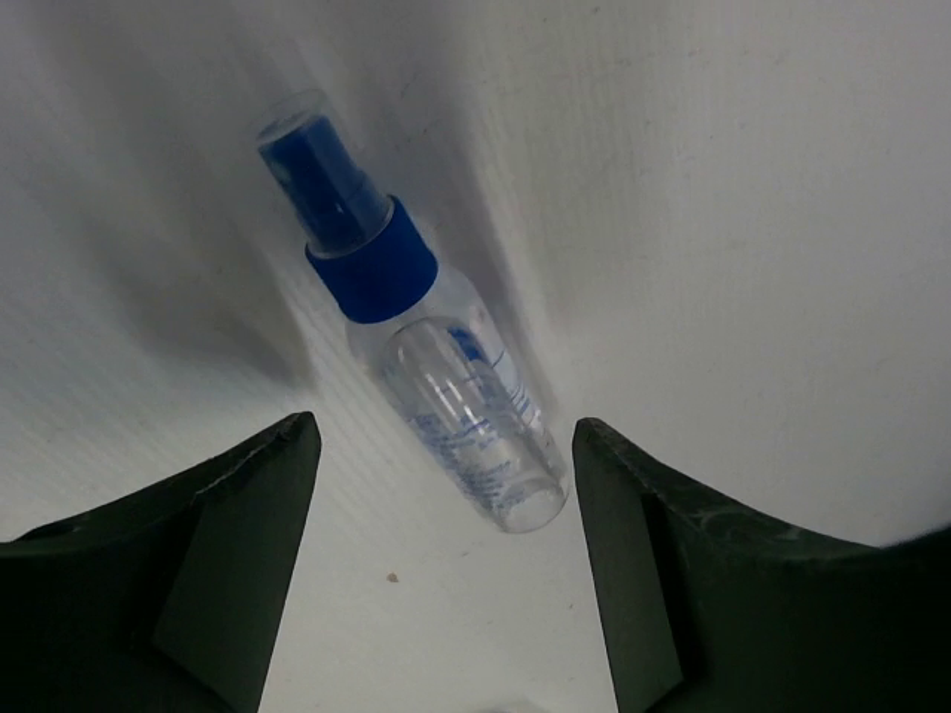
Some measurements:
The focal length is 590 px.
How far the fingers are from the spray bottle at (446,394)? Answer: 18 millimetres.
